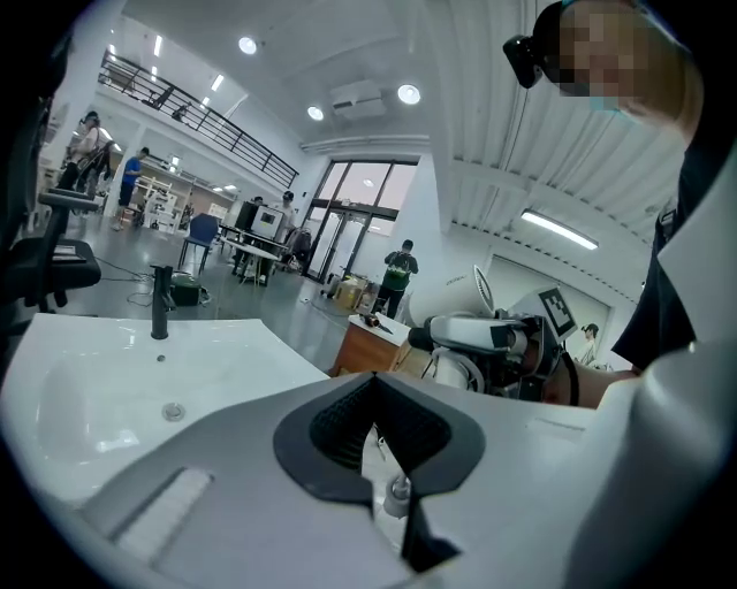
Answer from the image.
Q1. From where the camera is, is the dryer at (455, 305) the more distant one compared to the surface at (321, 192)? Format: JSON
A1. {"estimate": false}

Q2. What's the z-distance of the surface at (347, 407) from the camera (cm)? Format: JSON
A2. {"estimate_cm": 7.7}

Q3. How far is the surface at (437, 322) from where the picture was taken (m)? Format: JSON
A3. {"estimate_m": 0.149}

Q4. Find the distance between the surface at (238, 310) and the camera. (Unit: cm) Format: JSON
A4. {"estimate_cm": 157.6}

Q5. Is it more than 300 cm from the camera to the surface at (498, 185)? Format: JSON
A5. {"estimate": false}

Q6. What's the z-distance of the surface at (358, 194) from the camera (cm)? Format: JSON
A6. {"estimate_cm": 480.7}

